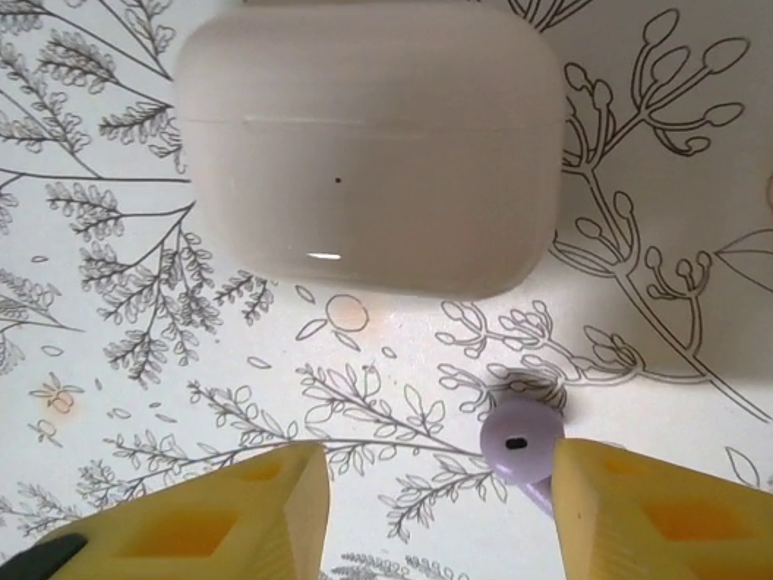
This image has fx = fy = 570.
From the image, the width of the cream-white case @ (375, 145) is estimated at 2.2 in.
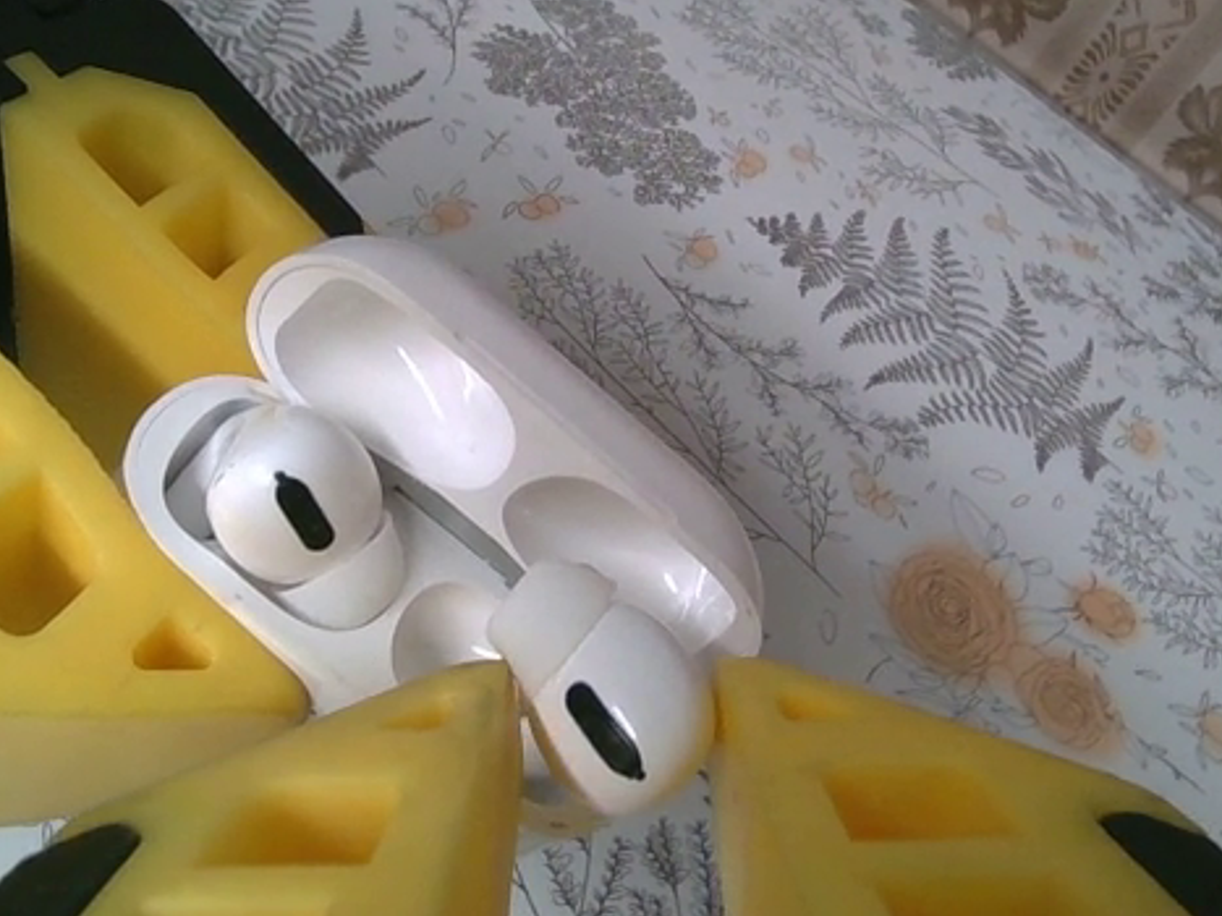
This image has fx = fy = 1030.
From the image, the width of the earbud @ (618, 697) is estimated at 0.6 in.
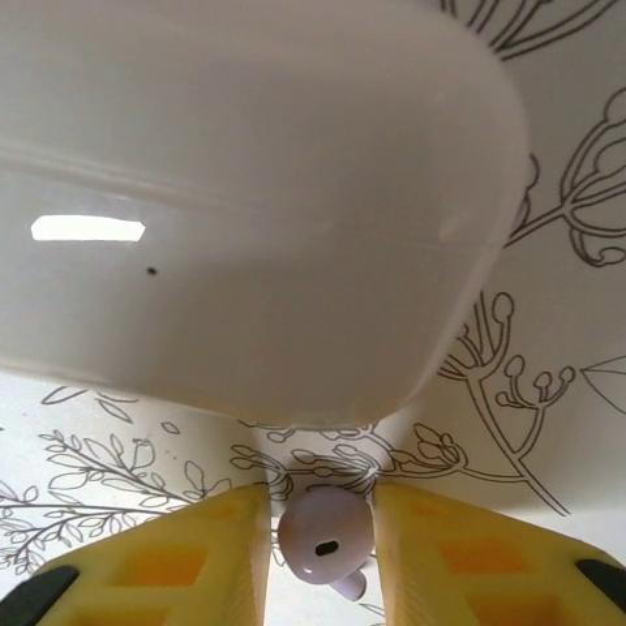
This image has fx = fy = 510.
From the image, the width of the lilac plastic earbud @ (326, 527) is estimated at 0.7 in.
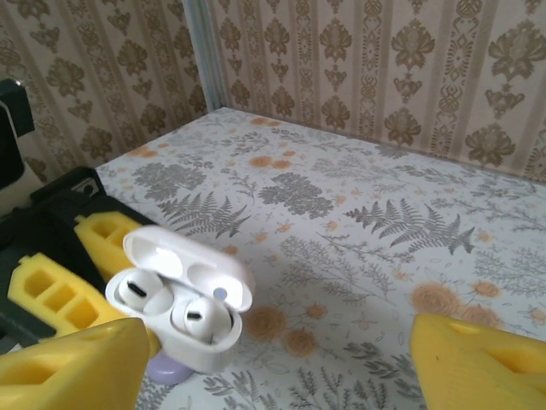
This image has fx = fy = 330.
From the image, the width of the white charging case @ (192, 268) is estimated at 2.2 in.
